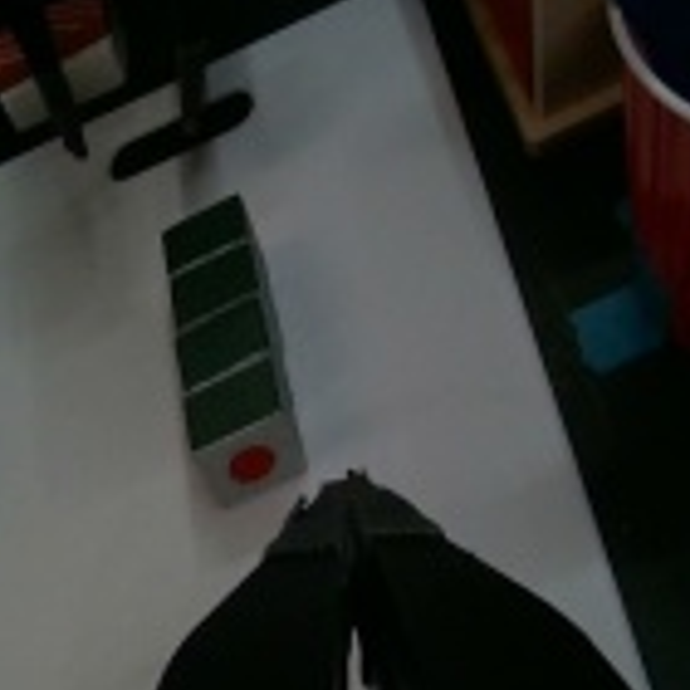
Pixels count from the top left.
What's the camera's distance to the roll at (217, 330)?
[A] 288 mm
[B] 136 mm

A

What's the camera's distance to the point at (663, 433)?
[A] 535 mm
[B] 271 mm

B

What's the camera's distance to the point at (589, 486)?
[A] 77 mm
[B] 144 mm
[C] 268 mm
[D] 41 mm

C

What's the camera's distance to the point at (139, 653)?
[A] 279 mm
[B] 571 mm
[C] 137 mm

A

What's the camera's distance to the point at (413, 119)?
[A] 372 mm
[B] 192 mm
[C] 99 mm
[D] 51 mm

A

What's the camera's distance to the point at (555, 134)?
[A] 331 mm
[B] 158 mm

A

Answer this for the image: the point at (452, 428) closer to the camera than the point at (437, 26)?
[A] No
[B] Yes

B

